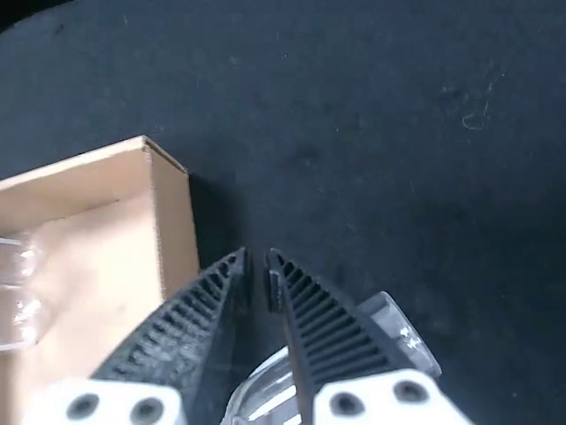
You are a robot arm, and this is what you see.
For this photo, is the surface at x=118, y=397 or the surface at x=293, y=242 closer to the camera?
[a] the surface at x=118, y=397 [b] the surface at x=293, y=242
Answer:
a
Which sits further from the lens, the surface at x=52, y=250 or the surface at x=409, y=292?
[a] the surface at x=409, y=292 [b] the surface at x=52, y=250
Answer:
b
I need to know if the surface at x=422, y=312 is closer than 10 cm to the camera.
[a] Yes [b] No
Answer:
b
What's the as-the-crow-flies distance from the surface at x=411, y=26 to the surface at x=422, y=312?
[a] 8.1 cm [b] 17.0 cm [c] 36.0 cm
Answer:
b
